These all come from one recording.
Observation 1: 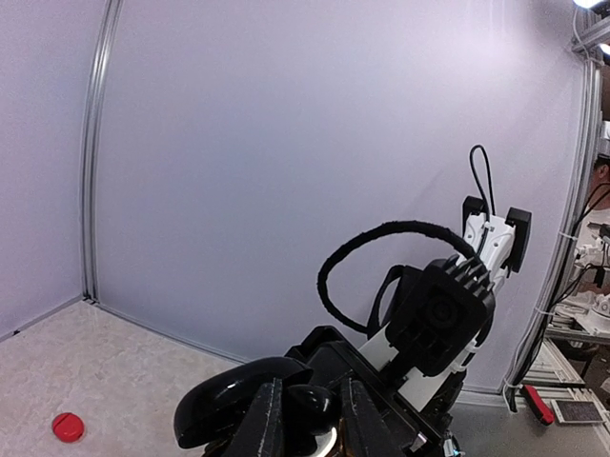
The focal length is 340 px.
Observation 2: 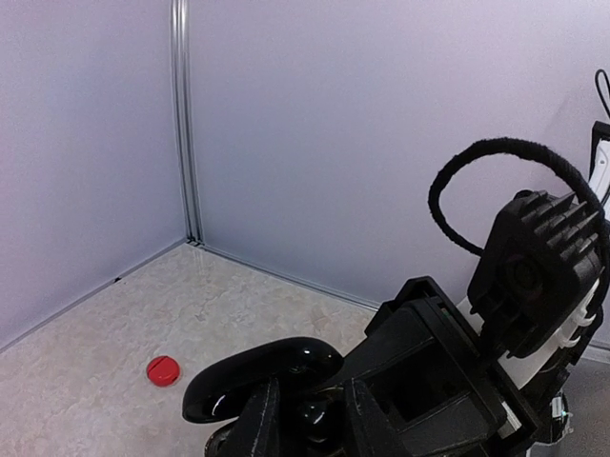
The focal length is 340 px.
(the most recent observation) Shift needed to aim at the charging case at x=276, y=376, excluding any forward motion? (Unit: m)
0.010 metres left / 0.008 metres up

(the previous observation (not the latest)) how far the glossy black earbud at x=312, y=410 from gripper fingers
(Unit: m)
approx. 0.016 metres

